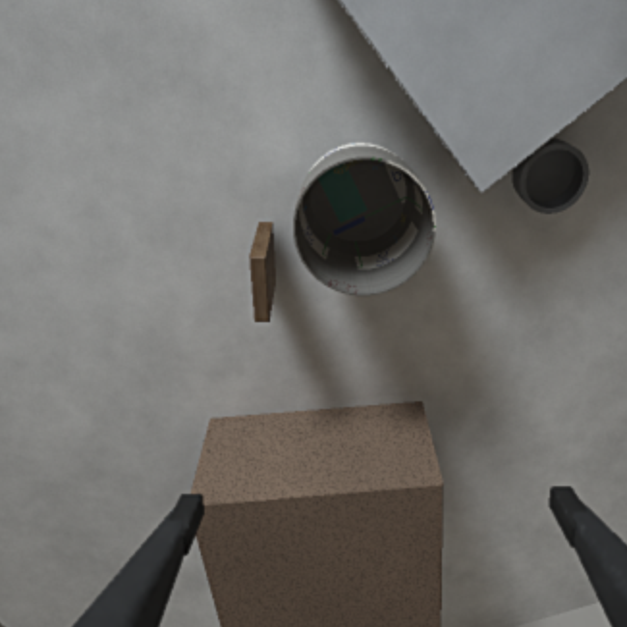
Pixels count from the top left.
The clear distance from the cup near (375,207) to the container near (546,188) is 61 mm.
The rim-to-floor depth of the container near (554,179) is 14 mm.
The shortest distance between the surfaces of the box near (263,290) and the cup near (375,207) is 19 mm.
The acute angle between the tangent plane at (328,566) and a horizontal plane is 0°.
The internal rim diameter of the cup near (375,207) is 72 mm.
